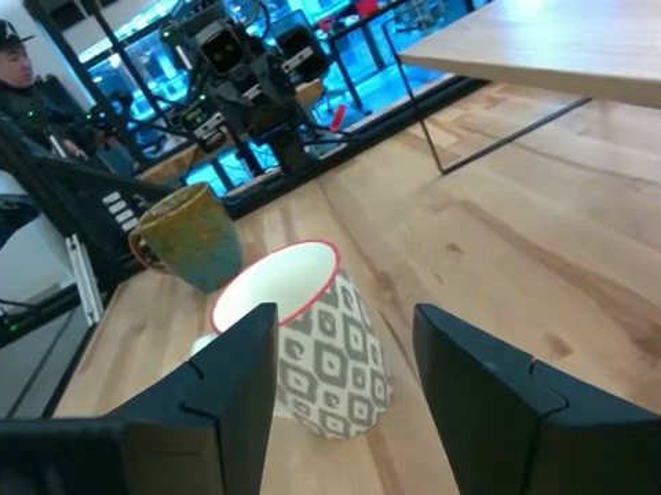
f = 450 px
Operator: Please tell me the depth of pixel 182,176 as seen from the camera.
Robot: 175.6 cm
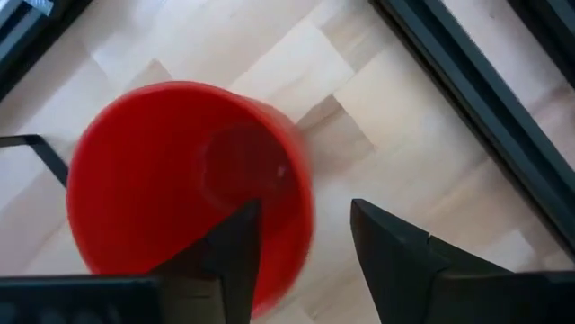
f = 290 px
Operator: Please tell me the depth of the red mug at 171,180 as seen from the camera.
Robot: 16.4 cm
